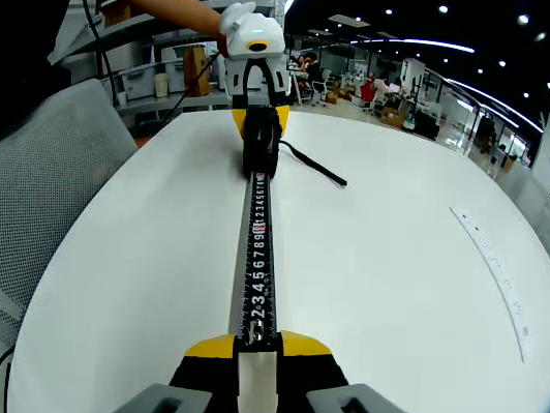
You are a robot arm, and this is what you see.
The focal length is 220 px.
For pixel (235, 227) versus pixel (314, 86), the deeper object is pixel (314, 86).
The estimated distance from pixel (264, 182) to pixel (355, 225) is 12 centimeters.
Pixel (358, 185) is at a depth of 31 centimeters.
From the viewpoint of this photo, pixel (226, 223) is 22 centimeters away.
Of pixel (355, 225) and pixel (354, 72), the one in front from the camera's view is pixel (355, 225).
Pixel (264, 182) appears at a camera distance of 26 centimeters.
